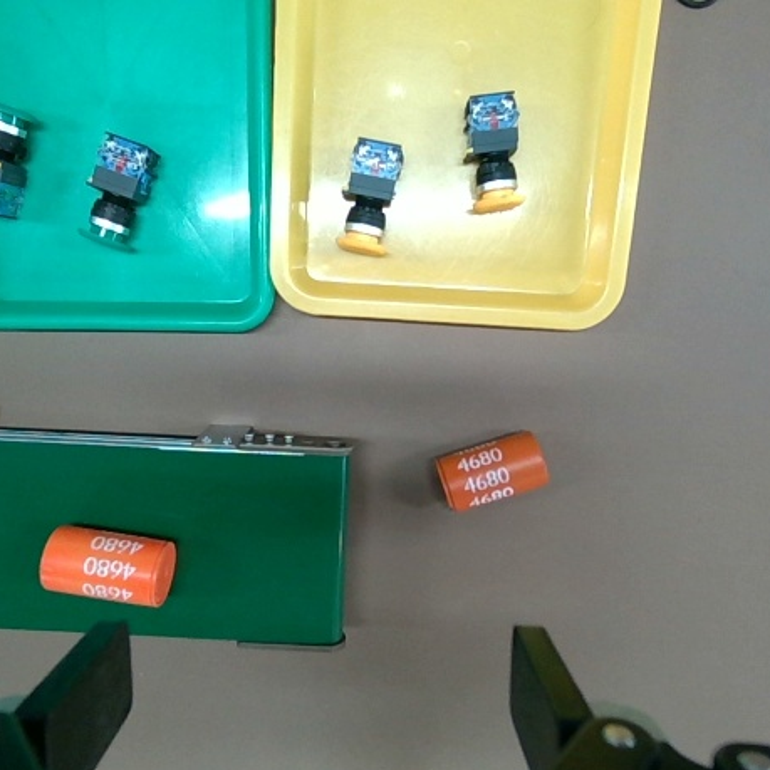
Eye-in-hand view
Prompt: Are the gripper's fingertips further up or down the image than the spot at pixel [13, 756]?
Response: up

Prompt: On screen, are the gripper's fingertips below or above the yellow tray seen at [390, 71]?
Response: below

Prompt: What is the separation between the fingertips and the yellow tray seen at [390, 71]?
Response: 44.1cm

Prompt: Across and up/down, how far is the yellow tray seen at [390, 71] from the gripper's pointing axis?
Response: right by 2.9cm, up by 26.9cm

